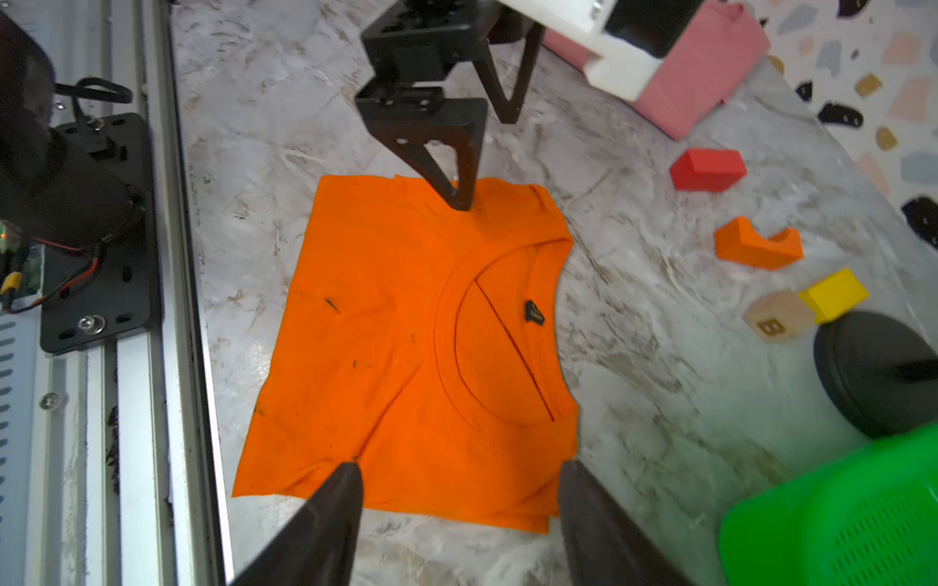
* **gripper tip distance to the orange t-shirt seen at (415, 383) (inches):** 6.4
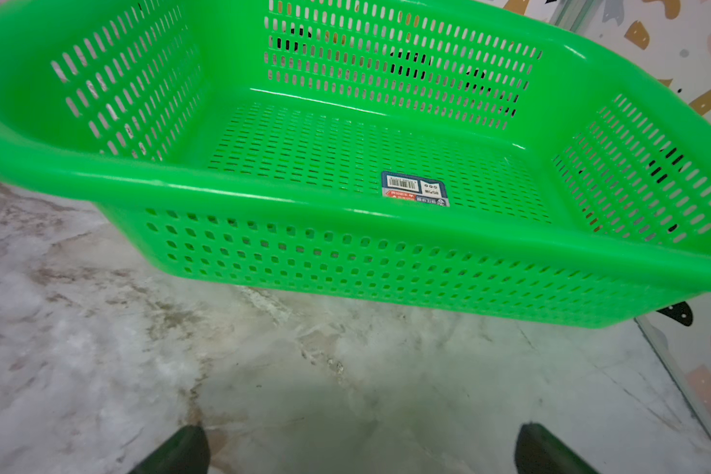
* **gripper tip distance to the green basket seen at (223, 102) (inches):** 11.0
